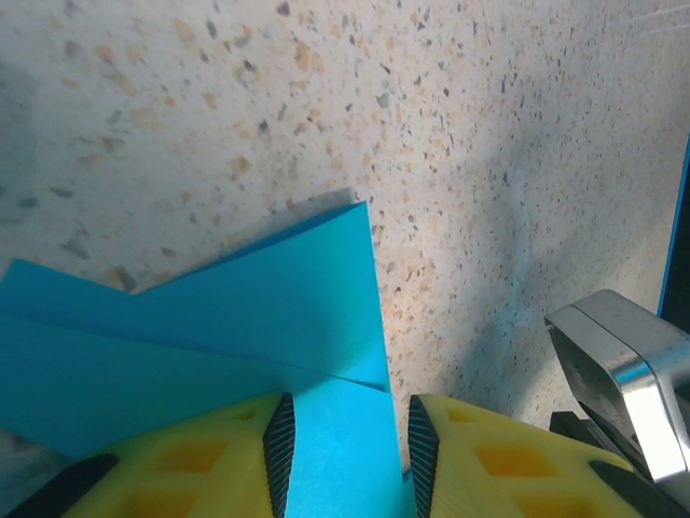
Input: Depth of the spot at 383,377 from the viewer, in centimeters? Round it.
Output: Approx. 12 cm.
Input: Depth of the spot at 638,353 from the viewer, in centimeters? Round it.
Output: Approx. 11 cm.
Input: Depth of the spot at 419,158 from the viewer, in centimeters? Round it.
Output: Approx. 12 cm.
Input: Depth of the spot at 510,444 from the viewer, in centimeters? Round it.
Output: Approx. 7 cm.
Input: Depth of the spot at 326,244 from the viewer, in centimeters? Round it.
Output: Approx. 9 cm.
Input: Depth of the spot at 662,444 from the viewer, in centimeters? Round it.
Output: Approx. 11 cm.
